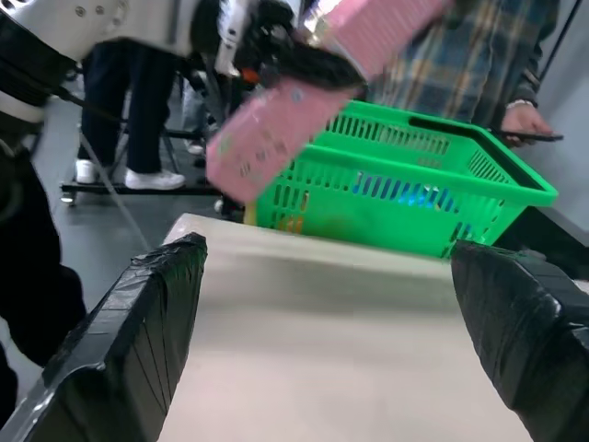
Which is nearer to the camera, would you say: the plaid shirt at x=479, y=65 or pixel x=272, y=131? Pixel x=272, y=131
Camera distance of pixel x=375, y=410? 11.3 inches
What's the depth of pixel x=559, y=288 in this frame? 2.6 inches
